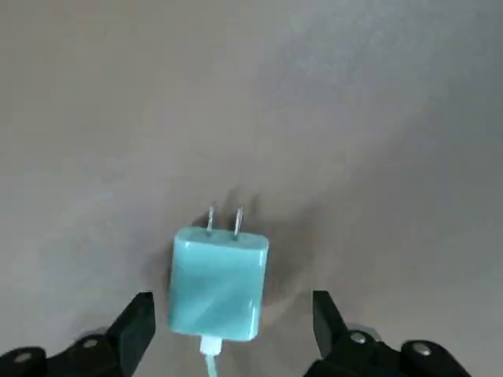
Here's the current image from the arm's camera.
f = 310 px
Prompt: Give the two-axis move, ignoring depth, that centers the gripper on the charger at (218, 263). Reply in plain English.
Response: It needs 0.6cm left and 2.6cm up.

